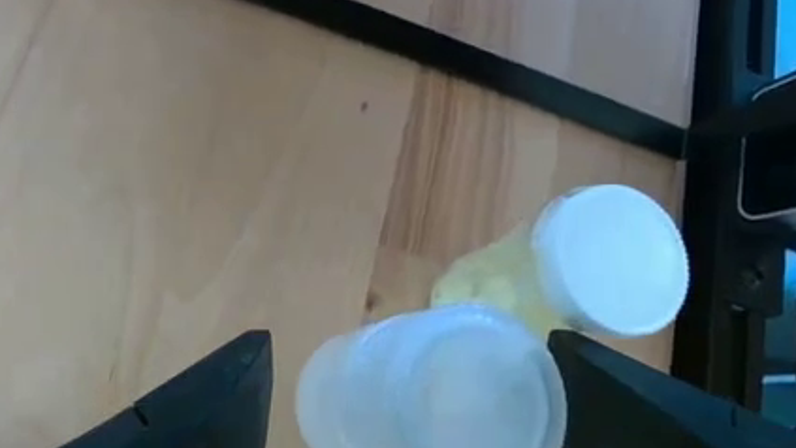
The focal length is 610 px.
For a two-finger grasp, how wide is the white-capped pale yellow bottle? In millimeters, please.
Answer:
~22 millimeters
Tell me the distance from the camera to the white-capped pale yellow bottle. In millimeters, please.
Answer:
~103 millimeters
